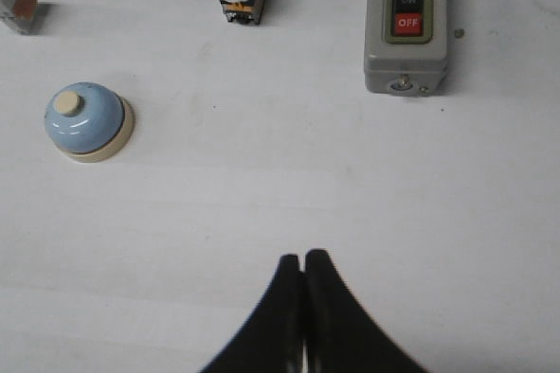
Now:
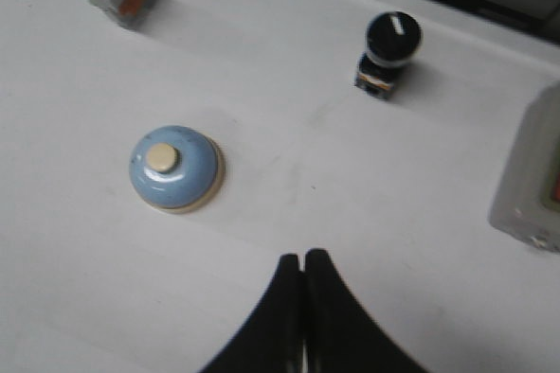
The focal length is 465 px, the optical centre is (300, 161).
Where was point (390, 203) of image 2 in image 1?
[282, 99]
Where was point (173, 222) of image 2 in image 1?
[98, 170]
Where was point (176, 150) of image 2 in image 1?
[79, 96]
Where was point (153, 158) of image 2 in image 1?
[59, 104]
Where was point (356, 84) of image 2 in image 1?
[230, 20]
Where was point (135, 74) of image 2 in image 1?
[40, 66]
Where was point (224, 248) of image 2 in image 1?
[147, 176]
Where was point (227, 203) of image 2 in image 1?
[143, 140]
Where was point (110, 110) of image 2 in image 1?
[24, 99]
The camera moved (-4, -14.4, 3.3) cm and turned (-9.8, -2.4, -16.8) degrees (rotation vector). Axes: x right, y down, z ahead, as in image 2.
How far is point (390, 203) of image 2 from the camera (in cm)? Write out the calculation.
In image 1: (282, 99)
Lens distortion: small
With the camera's turn undone = (282, 99) rotated by (9.8, 2.4, 16.8) degrees = (332, 17)
Parallax in y = 17 − 203 = -186 px
Pixels from centre = 17 − 161 = -144 px
Depth = (focal length × move down − pixels from centre × move ahead) / parallax = (465 × (-14.4) − (-144) × 3.3) / (-186) = (-6696 − (-475.2)) / (-186) = -6220.8 / (-186) = 33.4 cm
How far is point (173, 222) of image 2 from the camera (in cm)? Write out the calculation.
In image 1: (98, 170)
Lens distortion: small
With the camera's turn undone = (98, 170) rotated by (9.8, 2.4, 16.8) degrees = (134, 35)
Parallax in y = 35 − 222 = -187 px
Pixels from centre = 35 − 161 = -126 px
Depth = (focal length × move down − pixels from centre × move ahead) / parallax = (465 × (-14.4) − (-126) × 3.3) / (-187) = (-6696 − (-415.8)) / (-187) = -6280.2 / (-187) = 33.6 cm
